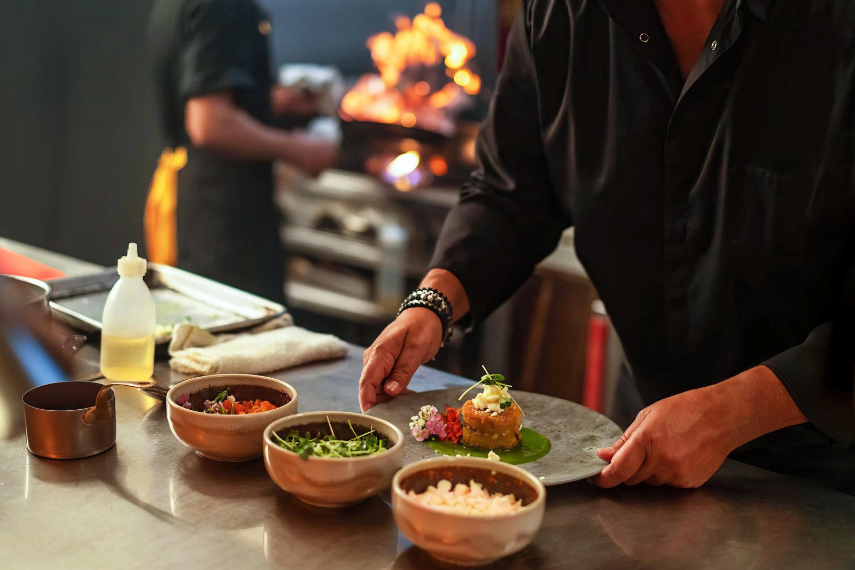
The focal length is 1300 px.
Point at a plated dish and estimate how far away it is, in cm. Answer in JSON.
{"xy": [537, 432], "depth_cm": 142.0}
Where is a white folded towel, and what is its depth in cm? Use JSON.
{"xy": [250, 350], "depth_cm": 160.0}
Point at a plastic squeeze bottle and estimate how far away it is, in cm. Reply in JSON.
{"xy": [128, 324], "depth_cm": 151.2}
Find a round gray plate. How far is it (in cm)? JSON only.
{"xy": [541, 418], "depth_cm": 145.8}
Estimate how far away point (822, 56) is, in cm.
143.9
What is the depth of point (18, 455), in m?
1.342
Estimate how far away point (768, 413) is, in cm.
134.4
